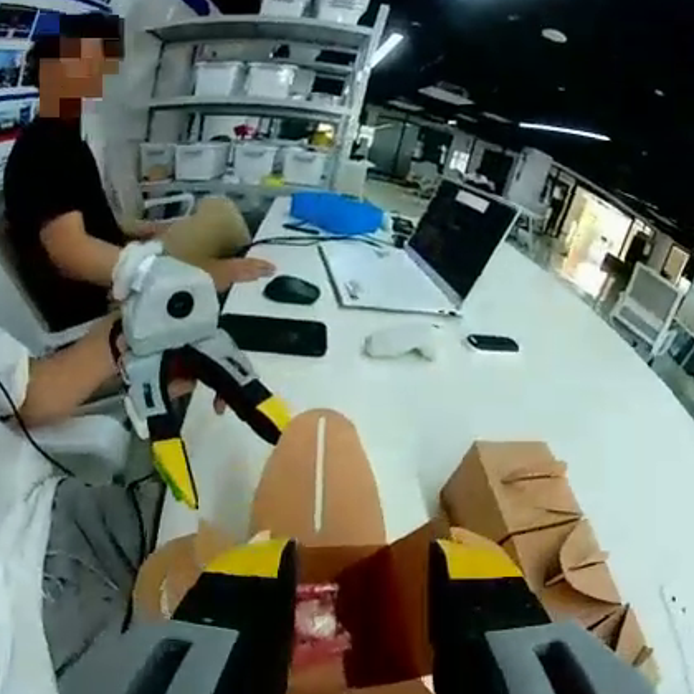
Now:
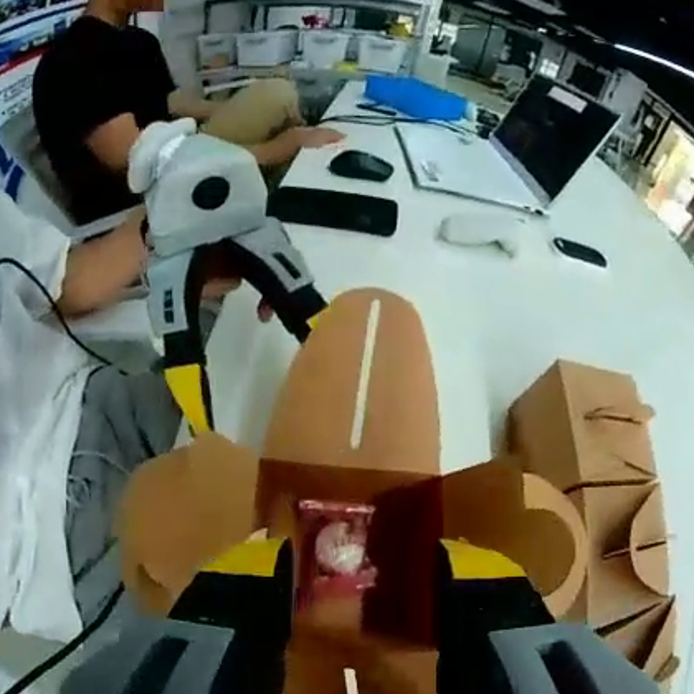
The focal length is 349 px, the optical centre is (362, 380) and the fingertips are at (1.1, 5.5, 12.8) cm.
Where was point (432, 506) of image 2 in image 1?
[386, 570]
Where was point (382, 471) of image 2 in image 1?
[342, 547]
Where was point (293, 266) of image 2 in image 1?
[242, 367]
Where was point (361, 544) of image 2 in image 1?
[332, 613]
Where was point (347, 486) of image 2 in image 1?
[314, 565]
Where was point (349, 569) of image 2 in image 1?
[326, 634]
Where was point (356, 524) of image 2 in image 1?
[325, 599]
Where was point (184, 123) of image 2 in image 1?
[153, 245]
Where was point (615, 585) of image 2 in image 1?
[564, 606]
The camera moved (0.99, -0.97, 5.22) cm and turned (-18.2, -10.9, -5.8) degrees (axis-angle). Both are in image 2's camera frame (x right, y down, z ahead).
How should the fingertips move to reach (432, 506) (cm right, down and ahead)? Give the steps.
Same point in image 1: (386, 570)
Lens distortion: too large to triangulate
Depth by eye ≈ 18.6 cm
Right of the camera ≈ 3.9 cm
Down from the camera ≈ 7.1 cm
Offset = (right, down, depth) − fingertips = (3.9, 7.1, 18.6) − (1.1, 5.5, 12.8) = (2.8, 1.6, 5.8) cm
Is that point where the fingertips would close? no
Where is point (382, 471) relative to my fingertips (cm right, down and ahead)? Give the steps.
Same point in image 1: (342, 547)
Lens distortion: too large to triangulate
Depth by eye ≈ 17.7 cm
Right of the camera = (x − centre x) × depth / focal length = (382 − 362) × 17.7 / 349 = 1.0 cm
Down from the camera = (y − centre y) × depth / focal length = (471 − 380) × 17.7 / 349 = 4.6 cm
Offset = (right, down, depth) − fingertips = (1.0, 4.6, 17.7) − (1.1, 5.5, 12.8) = (-0.1, -0.9, 4.9) cm
Is that point where the fingertips would close? no
